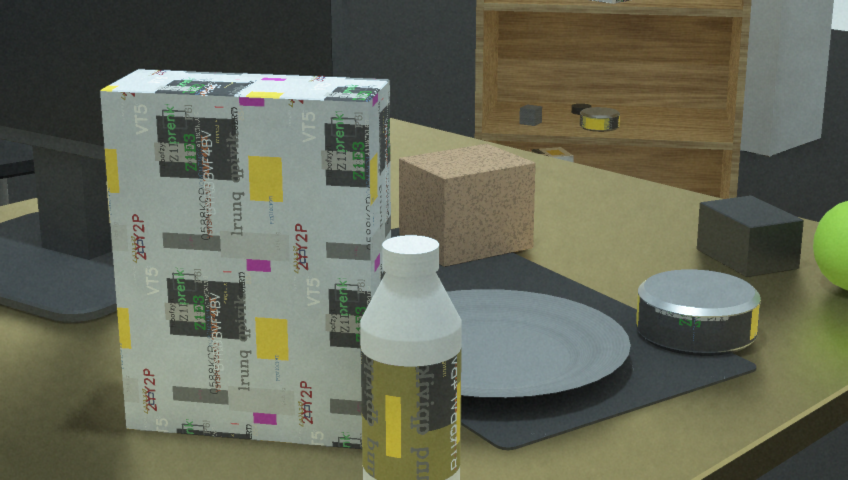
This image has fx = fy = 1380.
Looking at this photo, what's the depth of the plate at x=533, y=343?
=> around 37.8 in
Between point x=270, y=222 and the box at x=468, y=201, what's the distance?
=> around 13.7 in
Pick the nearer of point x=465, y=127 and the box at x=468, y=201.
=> the box at x=468, y=201
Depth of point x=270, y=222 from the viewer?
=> around 30.9 in
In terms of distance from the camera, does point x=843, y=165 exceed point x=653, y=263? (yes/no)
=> yes
